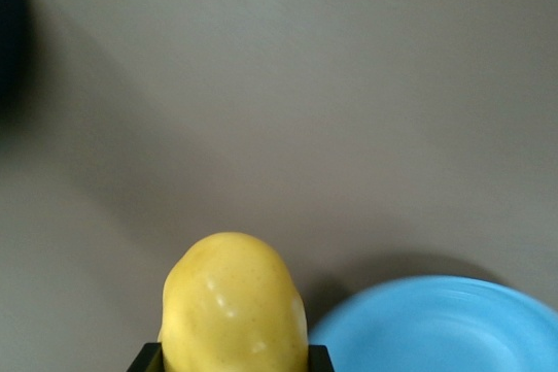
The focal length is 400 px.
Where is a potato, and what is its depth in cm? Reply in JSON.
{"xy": [233, 336], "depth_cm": 13.2}
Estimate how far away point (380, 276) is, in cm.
28.1
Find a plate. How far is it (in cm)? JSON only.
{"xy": [465, 346], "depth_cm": 27.3}
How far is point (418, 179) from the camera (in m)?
0.27
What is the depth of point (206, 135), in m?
0.28
